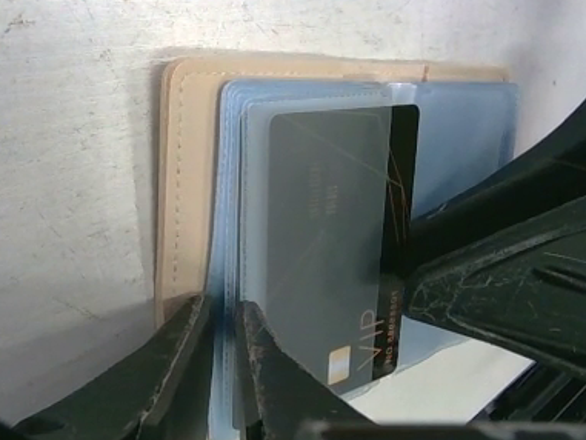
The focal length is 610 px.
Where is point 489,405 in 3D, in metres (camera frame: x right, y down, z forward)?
(0.097, 0.092, 0.303)

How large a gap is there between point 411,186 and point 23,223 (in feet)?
0.385

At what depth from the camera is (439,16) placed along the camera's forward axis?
0.675ft

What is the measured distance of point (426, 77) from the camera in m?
0.204

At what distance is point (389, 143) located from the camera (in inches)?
7.07

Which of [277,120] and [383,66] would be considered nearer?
[277,120]

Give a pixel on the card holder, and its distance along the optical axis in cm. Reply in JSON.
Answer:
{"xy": [186, 174], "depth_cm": 13.8}

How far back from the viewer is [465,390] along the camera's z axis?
27.7 cm

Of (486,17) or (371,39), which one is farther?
(486,17)

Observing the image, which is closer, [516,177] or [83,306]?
[83,306]

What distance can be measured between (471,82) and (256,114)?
10.3 centimetres

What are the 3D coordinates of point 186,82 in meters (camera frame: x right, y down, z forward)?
(-0.023, -0.030, 0.133)

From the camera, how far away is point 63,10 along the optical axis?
0.114 meters

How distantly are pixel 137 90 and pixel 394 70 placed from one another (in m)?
0.091

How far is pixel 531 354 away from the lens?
170 millimetres

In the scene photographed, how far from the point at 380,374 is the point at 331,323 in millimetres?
35

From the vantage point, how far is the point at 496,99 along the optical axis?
22.7 cm

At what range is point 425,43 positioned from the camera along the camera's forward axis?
7.99 inches
